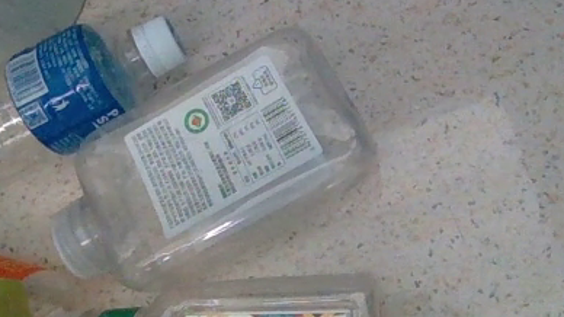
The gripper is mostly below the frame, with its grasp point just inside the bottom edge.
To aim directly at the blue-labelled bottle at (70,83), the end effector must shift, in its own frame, down.
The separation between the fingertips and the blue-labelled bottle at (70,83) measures 237 millimeters.
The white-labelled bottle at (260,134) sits 185 millimeters from the gripper's fingertips.
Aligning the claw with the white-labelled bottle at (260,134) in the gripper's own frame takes 21 millimeters to the left and 67 millimeters down.
